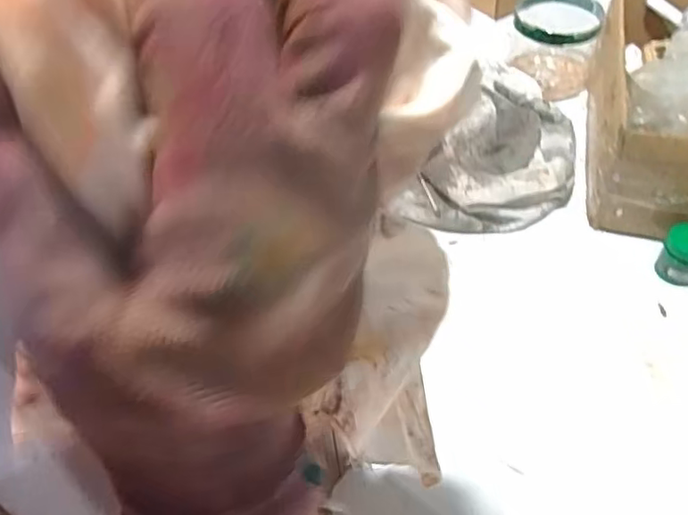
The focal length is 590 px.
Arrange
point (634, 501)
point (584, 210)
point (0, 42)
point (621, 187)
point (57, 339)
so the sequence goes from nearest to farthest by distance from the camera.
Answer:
point (0, 42), point (57, 339), point (634, 501), point (621, 187), point (584, 210)

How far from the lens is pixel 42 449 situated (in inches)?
18.37

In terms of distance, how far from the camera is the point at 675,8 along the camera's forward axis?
0.672m

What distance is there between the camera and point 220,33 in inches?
3.77

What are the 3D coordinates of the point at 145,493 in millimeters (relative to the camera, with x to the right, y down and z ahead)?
(-46, 55, 139)

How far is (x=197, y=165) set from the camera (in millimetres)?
102

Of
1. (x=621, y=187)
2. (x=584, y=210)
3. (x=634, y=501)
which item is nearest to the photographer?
(x=634, y=501)

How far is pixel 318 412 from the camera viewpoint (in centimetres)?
20.7

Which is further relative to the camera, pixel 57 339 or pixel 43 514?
pixel 43 514

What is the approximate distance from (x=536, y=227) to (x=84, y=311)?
547 millimetres

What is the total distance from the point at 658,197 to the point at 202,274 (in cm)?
52.8

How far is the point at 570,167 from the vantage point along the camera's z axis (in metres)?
0.614

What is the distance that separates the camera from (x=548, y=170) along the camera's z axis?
0.597m

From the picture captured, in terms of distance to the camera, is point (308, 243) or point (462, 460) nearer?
point (308, 243)

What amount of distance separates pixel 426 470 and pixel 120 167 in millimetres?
231

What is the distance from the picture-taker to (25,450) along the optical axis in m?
0.471

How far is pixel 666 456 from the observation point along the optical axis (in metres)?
0.436

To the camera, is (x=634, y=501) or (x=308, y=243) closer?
(x=308, y=243)

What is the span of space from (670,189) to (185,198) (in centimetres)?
52.6

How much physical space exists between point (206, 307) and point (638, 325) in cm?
49.7

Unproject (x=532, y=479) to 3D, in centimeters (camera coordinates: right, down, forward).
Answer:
(13.8, 16.3, 42.8)

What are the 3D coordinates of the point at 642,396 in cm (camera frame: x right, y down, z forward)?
(24.1, 11.2, 47.3)

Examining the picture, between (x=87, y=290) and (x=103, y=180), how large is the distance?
20 mm
